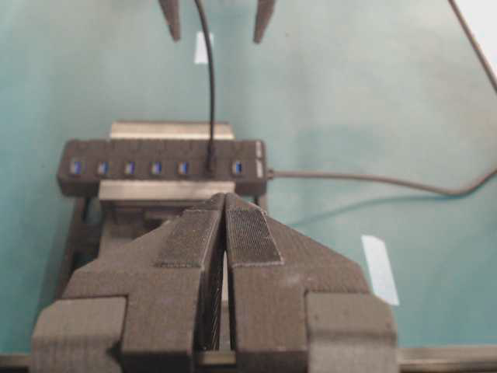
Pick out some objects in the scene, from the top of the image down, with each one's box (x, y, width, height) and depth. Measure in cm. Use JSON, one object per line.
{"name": "white tape strip", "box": [194, 32, 20, 32], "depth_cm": 55.8}
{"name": "white tape strip", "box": [361, 235, 38, 70], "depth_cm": 39.0}

